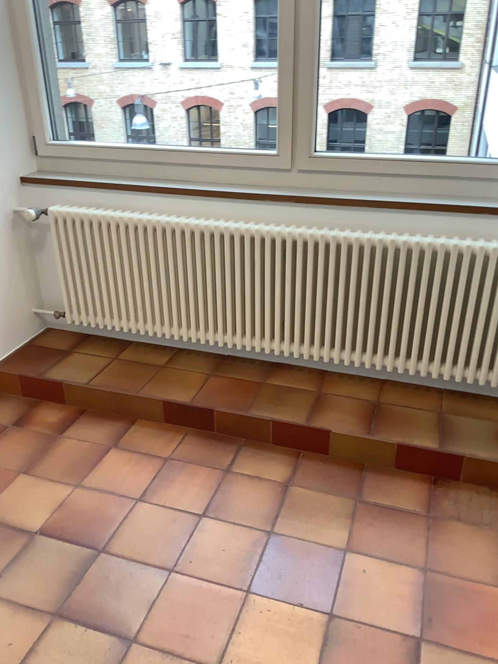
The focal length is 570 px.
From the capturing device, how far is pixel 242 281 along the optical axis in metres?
2.53

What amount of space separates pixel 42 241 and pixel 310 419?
1.62m

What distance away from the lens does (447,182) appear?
2255 mm

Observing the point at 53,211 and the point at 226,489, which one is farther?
the point at 53,211

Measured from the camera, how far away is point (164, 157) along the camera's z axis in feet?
8.71

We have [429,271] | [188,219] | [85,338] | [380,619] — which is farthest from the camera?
[85,338]

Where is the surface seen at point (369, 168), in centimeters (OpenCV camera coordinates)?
(50, -68, 236)

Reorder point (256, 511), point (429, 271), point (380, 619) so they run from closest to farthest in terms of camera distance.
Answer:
point (380, 619), point (256, 511), point (429, 271)

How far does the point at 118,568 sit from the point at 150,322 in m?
1.26

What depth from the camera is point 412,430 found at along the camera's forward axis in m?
2.25

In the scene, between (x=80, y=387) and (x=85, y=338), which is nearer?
(x=80, y=387)

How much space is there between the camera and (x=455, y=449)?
2142 millimetres

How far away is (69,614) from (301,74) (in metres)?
2.06

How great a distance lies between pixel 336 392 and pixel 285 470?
1.52 ft

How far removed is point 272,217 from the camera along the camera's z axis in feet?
7.95

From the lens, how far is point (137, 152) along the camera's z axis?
2699 millimetres

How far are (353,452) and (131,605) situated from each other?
1.00 m

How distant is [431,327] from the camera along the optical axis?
2383 millimetres

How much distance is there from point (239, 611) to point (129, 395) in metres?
1.13

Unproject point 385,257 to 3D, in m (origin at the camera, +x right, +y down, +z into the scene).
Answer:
(0.55, -0.30, 2.30)

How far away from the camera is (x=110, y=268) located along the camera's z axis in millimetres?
2704

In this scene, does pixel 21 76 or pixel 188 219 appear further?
pixel 21 76

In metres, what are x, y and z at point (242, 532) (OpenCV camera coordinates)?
(-0.02, 0.68, 1.94)
